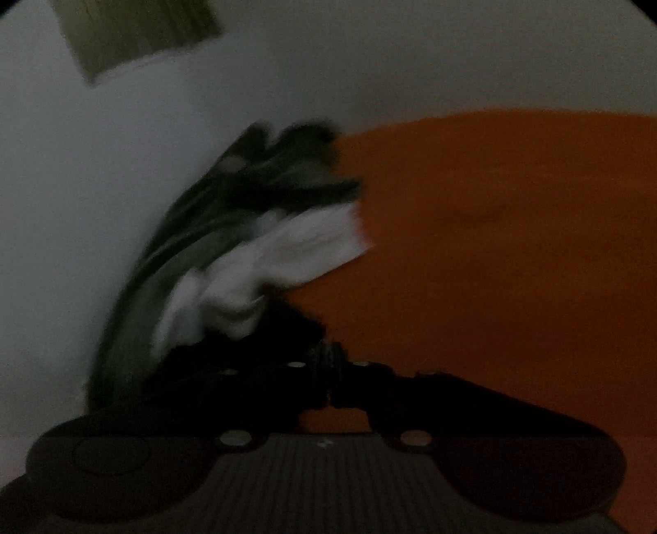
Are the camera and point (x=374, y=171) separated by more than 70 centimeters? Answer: No
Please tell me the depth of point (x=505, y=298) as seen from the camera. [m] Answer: Point (x=505, y=298) sits about 0.283 meters away.
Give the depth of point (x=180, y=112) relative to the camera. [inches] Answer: Roughly 23.8 inches.
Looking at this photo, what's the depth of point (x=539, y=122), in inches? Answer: Approximately 18.7 inches.
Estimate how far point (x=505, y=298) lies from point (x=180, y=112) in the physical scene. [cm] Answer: 77.3 centimeters
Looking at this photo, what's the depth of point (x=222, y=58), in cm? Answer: Roughly 71.9 centimeters from the viewpoint.
